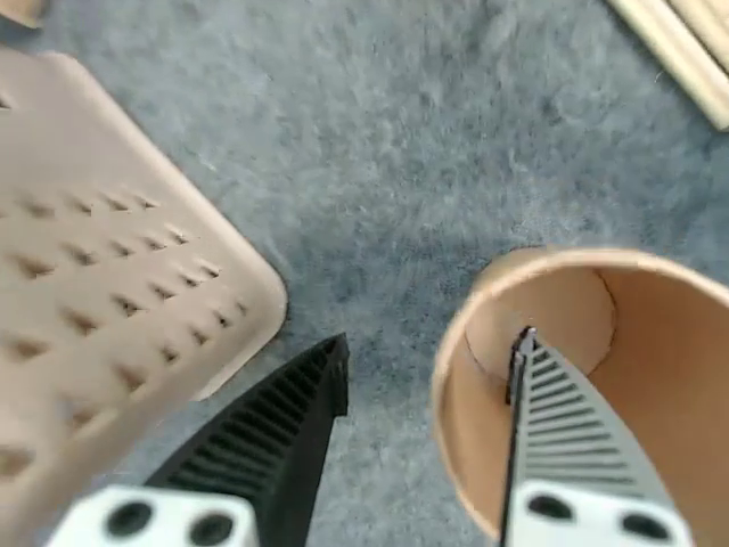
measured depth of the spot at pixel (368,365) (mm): 199
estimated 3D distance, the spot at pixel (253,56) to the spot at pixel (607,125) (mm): 128
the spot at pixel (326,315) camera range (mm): 198
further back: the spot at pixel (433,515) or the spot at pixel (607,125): spot at pixel (433,515)
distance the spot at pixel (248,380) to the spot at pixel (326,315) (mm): 43
